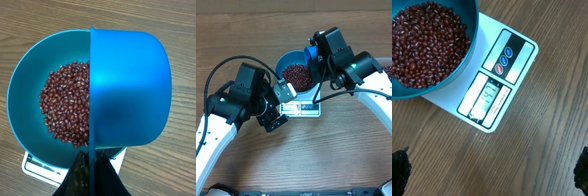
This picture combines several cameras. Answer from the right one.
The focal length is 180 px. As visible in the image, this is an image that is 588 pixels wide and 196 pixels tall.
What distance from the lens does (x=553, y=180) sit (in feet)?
0.813

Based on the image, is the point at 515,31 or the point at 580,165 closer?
the point at 580,165

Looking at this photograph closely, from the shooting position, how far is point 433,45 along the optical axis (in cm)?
22.7

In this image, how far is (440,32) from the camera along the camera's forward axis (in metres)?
0.232

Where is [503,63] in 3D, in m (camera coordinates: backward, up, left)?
(-0.257, 0.049, -0.020)

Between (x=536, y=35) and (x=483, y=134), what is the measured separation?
0.174m

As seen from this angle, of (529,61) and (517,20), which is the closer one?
(529,61)

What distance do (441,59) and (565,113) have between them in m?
0.190

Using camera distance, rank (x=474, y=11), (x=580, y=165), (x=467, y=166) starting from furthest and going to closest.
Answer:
1. (x=467, y=166)
2. (x=474, y=11)
3. (x=580, y=165)

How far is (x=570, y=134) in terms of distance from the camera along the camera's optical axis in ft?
0.830

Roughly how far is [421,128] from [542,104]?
187 mm

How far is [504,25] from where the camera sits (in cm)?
26.1

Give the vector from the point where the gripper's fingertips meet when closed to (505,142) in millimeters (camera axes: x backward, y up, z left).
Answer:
(-165, -32, -21)

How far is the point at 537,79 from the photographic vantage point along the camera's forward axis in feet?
0.873

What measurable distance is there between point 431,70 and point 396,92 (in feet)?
0.160

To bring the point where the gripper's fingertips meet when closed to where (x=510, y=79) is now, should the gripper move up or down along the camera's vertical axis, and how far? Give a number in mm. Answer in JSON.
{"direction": "up", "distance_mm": 60}

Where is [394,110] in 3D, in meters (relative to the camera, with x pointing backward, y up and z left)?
(-0.281, -0.019, 0.150)

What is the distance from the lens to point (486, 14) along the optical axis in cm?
28.5

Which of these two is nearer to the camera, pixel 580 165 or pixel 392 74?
pixel 580 165

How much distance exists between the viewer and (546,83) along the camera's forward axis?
0.866ft

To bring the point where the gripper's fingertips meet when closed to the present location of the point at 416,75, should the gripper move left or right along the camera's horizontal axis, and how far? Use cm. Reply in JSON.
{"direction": "left", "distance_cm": 9.7}

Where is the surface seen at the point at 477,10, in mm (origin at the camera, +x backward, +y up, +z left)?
(-179, 89, 12)

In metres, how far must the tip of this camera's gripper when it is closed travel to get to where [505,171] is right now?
0.177

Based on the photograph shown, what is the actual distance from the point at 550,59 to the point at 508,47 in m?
0.067

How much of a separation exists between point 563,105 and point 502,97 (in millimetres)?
92

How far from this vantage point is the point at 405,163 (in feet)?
0.310

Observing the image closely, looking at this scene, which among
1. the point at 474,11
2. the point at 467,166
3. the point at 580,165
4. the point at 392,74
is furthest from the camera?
the point at 467,166
